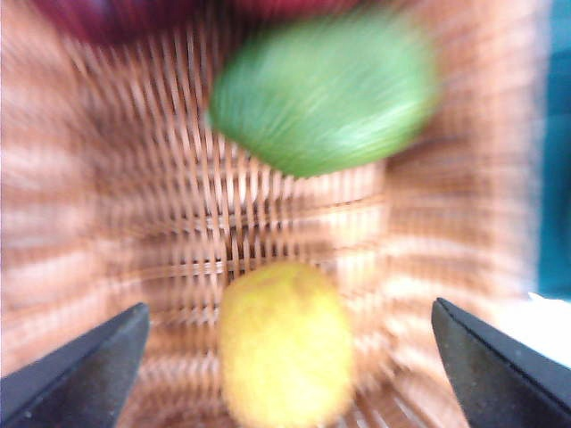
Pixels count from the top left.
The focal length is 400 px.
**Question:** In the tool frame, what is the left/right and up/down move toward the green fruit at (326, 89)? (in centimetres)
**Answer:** 1.2 centimetres right, 6.1 centimetres up

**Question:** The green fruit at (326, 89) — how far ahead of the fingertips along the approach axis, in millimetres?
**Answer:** 55 millimetres

